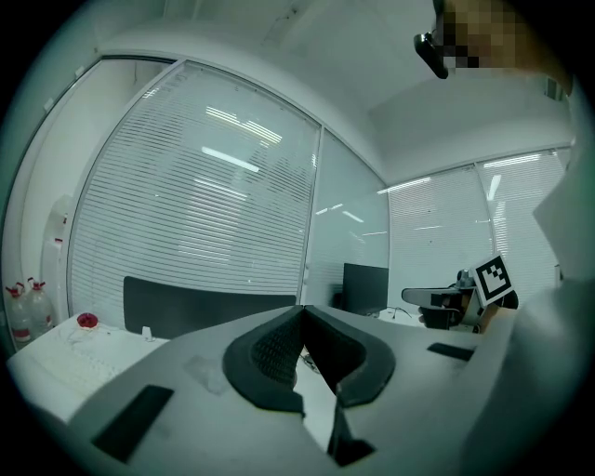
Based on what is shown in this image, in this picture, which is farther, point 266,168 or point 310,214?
point 310,214

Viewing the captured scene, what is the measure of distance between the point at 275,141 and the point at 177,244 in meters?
0.780

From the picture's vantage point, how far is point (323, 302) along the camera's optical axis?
88.5 centimetres

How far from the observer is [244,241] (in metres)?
0.637

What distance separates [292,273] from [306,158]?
773mm

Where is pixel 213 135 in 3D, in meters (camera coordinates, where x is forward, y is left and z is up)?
(0.558, 0.442, 0.526)

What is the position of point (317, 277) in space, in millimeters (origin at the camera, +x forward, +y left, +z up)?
(869, -114, -254)

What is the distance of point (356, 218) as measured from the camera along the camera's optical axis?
1171 mm

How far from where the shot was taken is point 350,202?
3.739ft

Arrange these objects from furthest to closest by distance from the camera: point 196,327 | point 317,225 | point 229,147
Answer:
point 317,225
point 229,147
point 196,327

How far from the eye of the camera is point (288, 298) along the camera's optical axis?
2.276ft

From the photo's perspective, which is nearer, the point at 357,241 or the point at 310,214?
the point at 310,214

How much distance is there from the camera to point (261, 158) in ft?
2.337

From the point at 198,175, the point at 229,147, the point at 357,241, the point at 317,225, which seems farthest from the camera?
the point at 357,241

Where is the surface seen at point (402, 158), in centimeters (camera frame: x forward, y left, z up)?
(154.5, -142.6, 110.4)

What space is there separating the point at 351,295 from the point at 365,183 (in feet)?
3.728

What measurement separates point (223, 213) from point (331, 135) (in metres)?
1.173

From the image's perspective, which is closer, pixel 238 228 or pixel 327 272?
pixel 238 228

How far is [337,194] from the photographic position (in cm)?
105.8

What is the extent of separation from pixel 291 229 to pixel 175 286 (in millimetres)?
618

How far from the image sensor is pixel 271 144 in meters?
0.752

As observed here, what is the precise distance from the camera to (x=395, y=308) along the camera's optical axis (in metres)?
1.298

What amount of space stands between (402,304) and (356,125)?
2.219m
